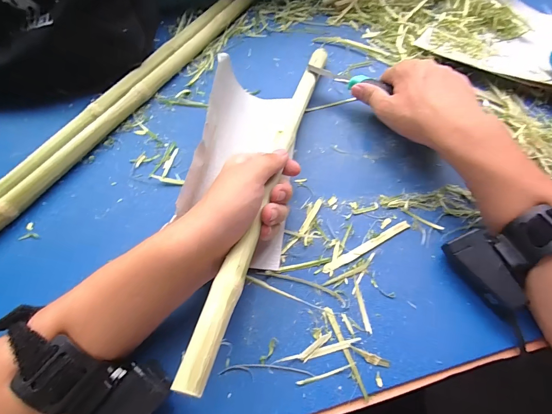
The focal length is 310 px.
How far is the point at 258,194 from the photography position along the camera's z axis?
0.244m

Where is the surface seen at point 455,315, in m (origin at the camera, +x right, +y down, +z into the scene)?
(0.159, 0.096, 0.276)

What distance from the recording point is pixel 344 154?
14.28 inches

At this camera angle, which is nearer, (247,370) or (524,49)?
(247,370)

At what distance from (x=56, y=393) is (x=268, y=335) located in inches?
5.81

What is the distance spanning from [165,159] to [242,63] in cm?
19.1

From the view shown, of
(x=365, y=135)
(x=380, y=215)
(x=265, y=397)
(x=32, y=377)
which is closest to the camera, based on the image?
(x=32, y=377)

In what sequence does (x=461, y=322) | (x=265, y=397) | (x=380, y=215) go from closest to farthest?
(x=265, y=397) → (x=461, y=322) → (x=380, y=215)

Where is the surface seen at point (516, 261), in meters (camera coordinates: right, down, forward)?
(0.199, 0.045, 0.256)

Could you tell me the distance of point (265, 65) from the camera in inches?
17.30

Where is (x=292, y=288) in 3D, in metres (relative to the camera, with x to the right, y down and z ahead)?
(0.015, 0.075, 0.286)

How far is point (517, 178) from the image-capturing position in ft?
0.842

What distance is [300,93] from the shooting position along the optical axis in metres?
0.363

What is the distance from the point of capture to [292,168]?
0.317m

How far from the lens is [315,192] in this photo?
13.18 inches

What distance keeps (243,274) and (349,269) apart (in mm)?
110

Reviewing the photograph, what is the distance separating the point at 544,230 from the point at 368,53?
332mm

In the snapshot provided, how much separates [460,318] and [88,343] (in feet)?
0.955

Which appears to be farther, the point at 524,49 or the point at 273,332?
the point at 524,49

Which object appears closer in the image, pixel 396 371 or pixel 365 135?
pixel 396 371

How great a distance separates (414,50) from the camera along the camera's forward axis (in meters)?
0.438

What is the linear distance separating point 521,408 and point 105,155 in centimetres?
130.8

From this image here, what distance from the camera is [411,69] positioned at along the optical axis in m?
0.317
